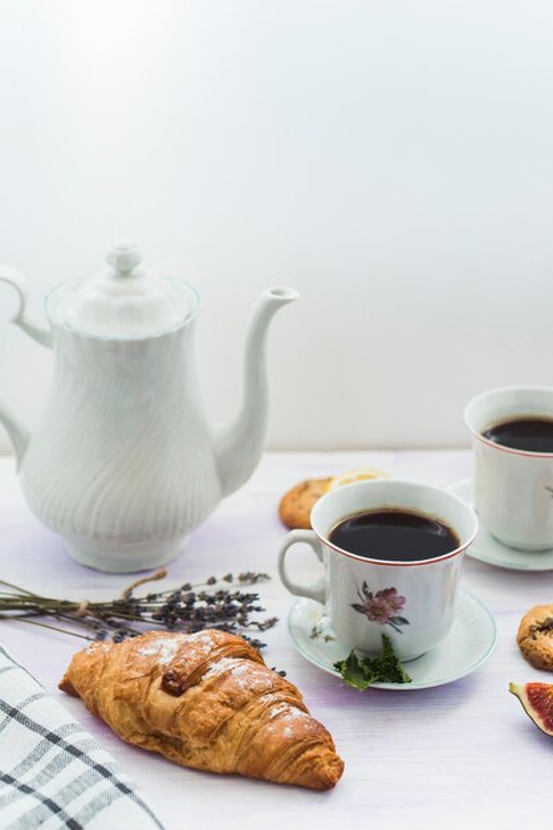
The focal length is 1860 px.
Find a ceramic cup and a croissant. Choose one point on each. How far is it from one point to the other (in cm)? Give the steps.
Ceramic cup: pixel (379, 580), depth ≈ 111.0 cm
Croissant: pixel (206, 707), depth ≈ 105.8 cm
Offset in the image plane ≈ 12.2 cm
Depth offset = 111.0 − 105.8 = 5.2 cm
Distance = √(offset in the image plane² + depth offset²) = √(12.2² + 5.2²) = 13.3 cm
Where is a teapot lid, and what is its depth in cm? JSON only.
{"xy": [122, 298], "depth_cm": 118.7}
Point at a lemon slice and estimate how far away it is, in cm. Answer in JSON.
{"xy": [357, 476], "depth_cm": 130.8}
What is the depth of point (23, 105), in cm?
133.5
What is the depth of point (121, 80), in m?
1.33
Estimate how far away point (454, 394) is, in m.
1.45
